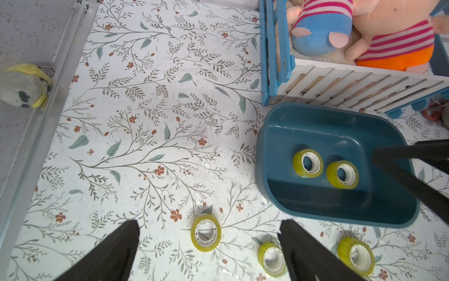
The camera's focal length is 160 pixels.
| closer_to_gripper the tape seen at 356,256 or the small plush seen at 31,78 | the tape |
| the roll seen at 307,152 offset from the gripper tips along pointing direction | 0.185 meters |
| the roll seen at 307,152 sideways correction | right: 0.174 meters |
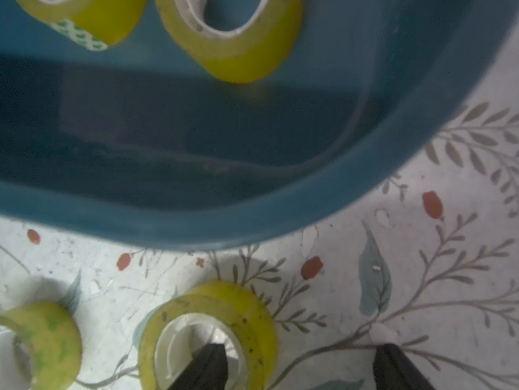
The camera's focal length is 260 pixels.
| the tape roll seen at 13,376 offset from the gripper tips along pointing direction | 0.012 meters |
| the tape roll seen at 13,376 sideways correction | left: 0.130 meters |
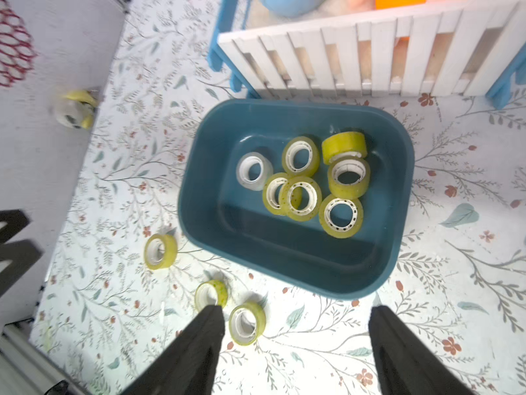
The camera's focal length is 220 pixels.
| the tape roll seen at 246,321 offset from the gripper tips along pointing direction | 0.122 meters |
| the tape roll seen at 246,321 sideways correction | left: 0.064 meters |
